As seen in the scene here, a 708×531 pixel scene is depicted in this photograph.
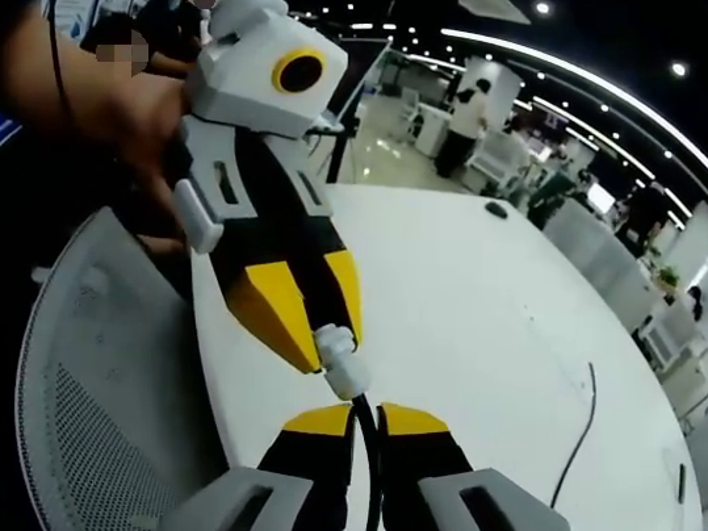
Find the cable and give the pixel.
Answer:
(371, 456)

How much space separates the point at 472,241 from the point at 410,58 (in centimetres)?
615.7

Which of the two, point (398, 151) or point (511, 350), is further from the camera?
point (398, 151)

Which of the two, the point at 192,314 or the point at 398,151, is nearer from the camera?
the point at 192,314

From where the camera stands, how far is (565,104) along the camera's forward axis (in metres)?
3.972

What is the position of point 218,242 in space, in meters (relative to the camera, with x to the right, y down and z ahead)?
(-0.054, -0.009, 0.102)

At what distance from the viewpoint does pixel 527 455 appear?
0.888 feet

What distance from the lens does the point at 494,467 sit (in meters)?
0.255

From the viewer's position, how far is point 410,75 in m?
4.860

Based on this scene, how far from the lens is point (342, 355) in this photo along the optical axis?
0.107m

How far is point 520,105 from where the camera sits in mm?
4704

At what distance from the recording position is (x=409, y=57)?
4790 mm

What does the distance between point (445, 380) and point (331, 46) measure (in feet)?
1.271

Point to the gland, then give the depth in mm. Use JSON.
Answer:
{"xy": [335, 350], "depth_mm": 107}

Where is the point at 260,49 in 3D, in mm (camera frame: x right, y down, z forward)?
(-44, -101, 95)

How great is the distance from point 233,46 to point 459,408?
419mm

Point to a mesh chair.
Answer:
(92, 443)

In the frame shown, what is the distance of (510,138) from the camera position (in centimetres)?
238.8

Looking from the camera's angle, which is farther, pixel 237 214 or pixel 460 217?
pixel 460 217

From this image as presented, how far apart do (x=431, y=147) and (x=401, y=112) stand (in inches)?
42.83
